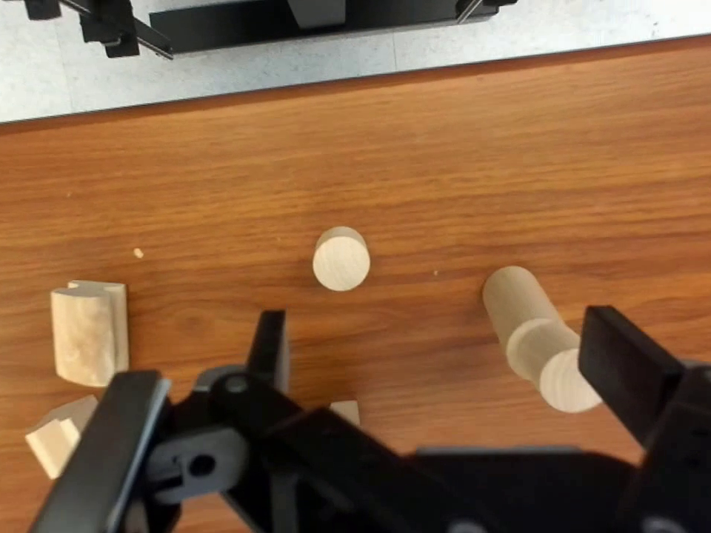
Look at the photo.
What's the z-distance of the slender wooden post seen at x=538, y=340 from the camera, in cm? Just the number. 24.1
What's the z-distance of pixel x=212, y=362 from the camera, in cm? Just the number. 32.3
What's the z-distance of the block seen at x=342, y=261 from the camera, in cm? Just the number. 27.5
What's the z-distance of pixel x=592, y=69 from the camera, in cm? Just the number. 28.5
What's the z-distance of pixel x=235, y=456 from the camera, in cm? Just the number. 11.2
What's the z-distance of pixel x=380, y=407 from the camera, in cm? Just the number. 33.1
